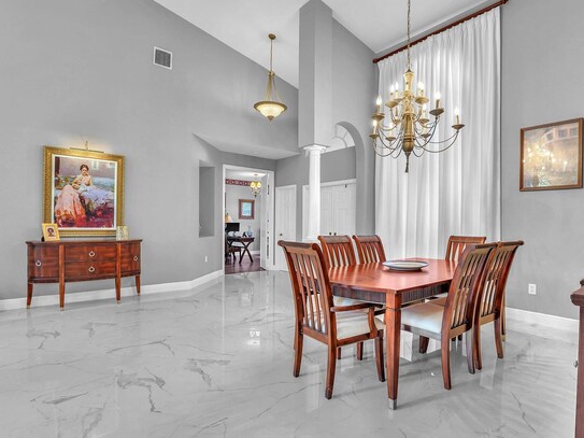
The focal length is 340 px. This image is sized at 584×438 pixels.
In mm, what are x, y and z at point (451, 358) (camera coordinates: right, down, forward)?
(1264, 1109, 2604)

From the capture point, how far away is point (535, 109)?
3.64 metres

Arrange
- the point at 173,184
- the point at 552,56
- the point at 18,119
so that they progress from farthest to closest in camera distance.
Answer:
the point at 173,184
the point at 18,119
the point at 552,56

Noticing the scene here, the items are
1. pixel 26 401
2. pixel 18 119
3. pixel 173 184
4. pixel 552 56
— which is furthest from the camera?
pixel 173 184

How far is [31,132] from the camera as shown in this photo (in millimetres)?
4306

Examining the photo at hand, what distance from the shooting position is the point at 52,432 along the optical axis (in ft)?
5.80

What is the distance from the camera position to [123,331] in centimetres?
338

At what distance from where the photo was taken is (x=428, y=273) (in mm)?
2426

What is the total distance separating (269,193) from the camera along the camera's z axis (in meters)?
8.01

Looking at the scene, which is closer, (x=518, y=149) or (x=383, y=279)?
(x=383, y=279)

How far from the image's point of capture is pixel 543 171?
11.6 feet

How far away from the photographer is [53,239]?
169 inches

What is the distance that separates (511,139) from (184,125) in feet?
14.9

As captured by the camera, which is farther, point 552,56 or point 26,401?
point 552,56

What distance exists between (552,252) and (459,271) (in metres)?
2.32

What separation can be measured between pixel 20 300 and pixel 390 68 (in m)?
5.89

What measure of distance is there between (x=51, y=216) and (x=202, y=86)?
288 centimetres

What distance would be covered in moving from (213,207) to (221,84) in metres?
2.23

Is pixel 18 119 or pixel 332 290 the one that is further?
pixel 18 119

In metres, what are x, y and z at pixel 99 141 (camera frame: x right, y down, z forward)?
(-2.56, -1.03, 4.76)

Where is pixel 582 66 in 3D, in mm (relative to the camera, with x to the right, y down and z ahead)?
(2927, -1537, 3311)

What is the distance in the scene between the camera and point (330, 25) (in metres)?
4.73

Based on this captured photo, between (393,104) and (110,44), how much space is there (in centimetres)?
409
